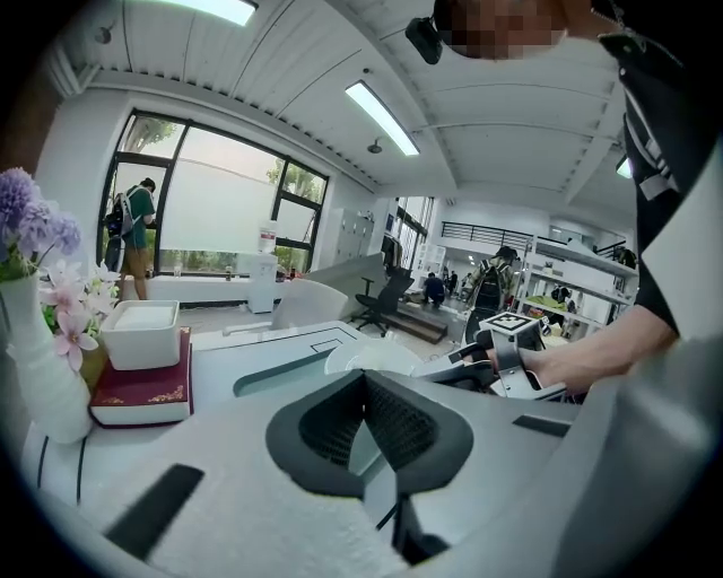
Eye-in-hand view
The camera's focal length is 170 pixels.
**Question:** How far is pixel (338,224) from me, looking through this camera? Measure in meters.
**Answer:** Approximately 2.895 meters.

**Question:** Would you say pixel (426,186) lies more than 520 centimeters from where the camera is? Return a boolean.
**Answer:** false

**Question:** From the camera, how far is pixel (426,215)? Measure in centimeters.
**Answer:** Approximately 514.1 centimeters.

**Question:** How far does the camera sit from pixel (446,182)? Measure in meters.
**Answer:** Looks like 2.772 meters.

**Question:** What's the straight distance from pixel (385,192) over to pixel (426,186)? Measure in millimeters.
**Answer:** Somewhere around 993 millimeters.

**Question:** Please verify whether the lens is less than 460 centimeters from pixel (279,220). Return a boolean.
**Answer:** true

